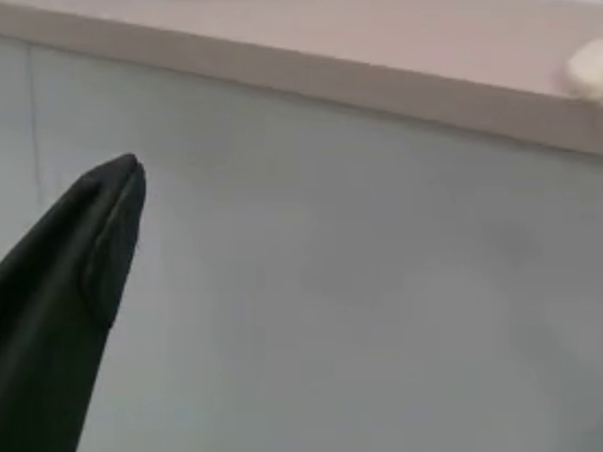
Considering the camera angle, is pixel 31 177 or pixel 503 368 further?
pixel 31 177

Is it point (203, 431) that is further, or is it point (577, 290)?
point (203, 431)

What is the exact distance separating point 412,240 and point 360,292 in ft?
0.127

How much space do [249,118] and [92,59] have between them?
0.095 meters

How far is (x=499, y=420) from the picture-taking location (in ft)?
0.936

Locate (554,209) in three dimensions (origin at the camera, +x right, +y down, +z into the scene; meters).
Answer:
(0.087, -0.006, 0.238)

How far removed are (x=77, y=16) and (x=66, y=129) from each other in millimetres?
63

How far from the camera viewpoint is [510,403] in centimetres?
27.9

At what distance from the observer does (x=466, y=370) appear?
0.285 metres

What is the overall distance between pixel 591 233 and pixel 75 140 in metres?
0.260

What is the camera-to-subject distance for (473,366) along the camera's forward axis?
0.282 metres

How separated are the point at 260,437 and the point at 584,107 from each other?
0.241 metres

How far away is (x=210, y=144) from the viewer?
1.048 ft

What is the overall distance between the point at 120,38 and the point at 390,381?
19.6 centimetres

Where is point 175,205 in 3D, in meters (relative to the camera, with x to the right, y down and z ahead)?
(-0.060, -0.010, 0.348)

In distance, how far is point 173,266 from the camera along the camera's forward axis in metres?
0.366

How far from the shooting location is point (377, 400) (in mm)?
320

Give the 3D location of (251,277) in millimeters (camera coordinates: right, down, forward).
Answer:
(-23, 24, 336)

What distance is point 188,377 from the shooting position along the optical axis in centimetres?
39.1

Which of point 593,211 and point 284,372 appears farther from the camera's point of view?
point 284,372

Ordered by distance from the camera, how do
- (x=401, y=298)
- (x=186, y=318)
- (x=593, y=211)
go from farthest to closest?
(x=186, y=318) > (x=401, y=298) > (x=593, y=211)

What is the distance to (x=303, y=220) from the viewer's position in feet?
1.000

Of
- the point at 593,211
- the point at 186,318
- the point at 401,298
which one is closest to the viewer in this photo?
the point at 593,211
